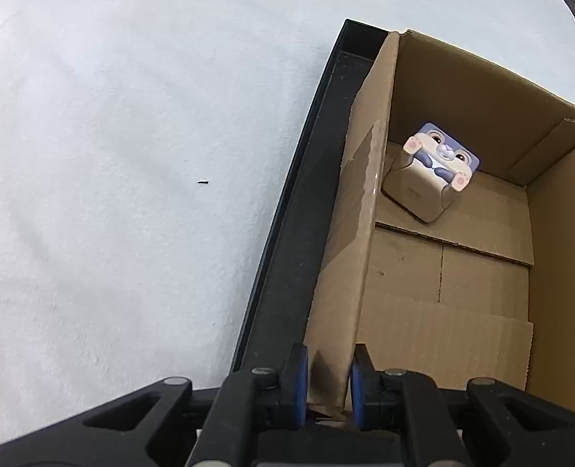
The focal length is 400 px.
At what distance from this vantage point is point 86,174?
0.246 meters

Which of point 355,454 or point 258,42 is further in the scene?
point 258,42

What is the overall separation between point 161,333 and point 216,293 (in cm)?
3.9

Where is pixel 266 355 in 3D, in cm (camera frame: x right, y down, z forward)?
(-1.2, 6.7, 21.4)

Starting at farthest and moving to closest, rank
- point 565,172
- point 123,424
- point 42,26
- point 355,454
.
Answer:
point 42,26 > point 565,172 > point 355,454 > point 123,424

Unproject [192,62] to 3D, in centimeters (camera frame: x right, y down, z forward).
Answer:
(-7.8, -13.7, 29.8)

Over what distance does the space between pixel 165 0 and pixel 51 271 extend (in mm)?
273

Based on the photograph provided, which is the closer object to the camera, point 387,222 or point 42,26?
point 387,222

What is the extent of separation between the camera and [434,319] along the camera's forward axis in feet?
0.735

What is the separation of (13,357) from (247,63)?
269mm

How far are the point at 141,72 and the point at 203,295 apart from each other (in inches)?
7.38

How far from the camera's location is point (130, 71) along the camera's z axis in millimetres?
288

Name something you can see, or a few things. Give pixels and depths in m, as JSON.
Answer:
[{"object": "black tray", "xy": [292, 242], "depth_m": 0.241}, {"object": "white cloth-covered table", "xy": [91, 139], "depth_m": 0.258}]

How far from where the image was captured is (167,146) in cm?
26.1

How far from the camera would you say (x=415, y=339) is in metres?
0.220

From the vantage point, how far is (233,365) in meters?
0.201

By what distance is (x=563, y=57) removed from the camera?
39.2 centimetres

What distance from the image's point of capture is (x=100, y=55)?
0.294 m
